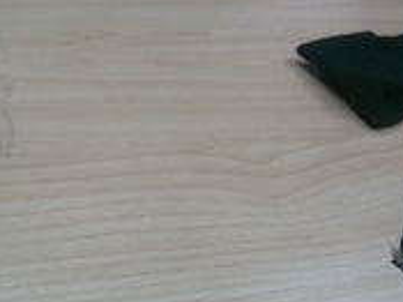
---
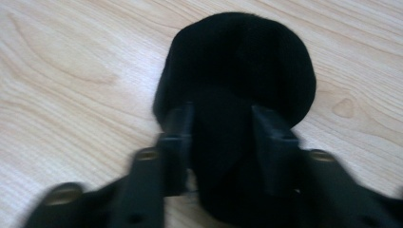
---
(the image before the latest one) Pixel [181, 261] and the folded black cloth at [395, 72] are 7.8 inches apart.
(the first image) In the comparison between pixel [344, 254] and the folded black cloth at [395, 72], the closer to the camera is pixel [344, 254].
